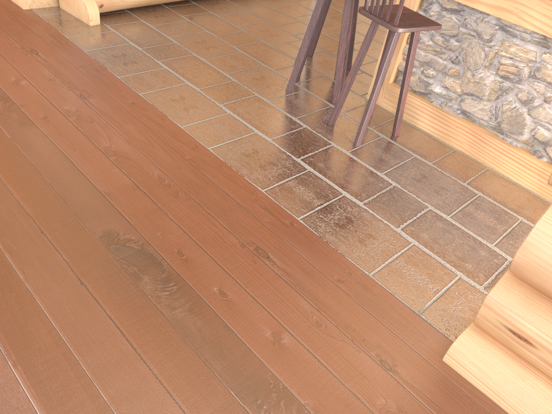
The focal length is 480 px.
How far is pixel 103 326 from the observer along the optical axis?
197 centimetres

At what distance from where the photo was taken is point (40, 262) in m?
2.17

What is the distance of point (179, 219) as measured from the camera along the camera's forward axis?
100.0 inches

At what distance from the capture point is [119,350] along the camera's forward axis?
1.90 meters

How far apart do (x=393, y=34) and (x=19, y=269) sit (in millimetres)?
2492

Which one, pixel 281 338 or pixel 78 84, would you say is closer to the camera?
pixel 281 338

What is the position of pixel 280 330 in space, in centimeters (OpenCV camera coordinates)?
(2, 54, 210)

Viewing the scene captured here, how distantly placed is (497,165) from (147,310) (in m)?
2.67

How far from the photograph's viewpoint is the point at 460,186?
3.23 m

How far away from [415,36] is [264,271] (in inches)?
74.9

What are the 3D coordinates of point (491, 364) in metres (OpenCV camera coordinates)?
(0.91, 0.66, 2.01)

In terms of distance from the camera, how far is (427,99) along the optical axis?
147 inches

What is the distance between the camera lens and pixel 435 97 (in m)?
3.71

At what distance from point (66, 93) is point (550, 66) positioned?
127 inches

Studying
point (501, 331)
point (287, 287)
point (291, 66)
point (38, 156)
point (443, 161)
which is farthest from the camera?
point (291, 66)

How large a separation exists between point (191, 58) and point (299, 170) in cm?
172

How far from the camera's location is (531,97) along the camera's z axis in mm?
3177

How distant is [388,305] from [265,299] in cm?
60

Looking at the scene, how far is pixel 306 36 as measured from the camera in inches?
144

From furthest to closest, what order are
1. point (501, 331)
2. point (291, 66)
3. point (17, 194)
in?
point (291, 66) > point (17, 194) > point (501, 331)

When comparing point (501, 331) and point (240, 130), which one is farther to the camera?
point (240, 130)

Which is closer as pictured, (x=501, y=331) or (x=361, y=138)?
(x=501, y=331)

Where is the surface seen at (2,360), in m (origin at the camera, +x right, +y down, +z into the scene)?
(-1.02, 0.58, 1.79)
